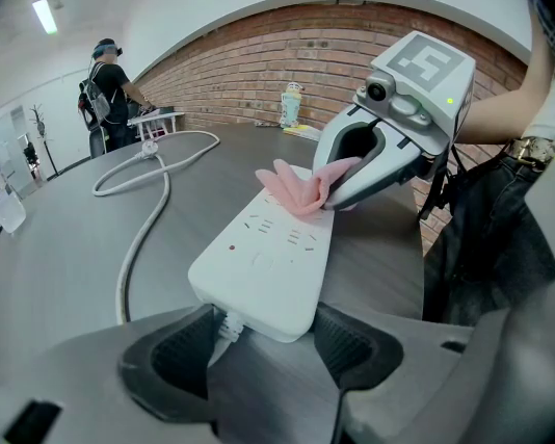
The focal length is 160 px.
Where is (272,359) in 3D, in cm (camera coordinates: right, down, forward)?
(-0.2, 8.8, 8.1)

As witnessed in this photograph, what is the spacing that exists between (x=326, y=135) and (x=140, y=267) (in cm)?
22.7

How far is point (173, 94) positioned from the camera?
4.387ft

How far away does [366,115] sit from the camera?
0.134 meters

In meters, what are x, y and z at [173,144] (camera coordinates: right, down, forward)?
(-0.309, -0.239, 0.389)

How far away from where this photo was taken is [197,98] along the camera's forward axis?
1150mm

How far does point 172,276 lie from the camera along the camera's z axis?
113mm

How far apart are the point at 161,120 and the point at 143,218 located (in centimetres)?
195.0

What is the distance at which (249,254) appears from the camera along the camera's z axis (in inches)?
4.25

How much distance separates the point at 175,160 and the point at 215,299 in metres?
0.337

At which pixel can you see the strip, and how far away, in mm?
(264,261), 105 mm

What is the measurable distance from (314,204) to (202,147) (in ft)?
1.270

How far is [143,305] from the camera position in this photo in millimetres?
88

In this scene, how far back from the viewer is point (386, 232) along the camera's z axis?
0.197m

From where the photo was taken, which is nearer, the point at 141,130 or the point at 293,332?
the point at 293,332

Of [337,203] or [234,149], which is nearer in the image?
[337,203]

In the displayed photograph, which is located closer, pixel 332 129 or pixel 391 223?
pixel 332 129

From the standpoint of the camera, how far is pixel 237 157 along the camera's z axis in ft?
1.094
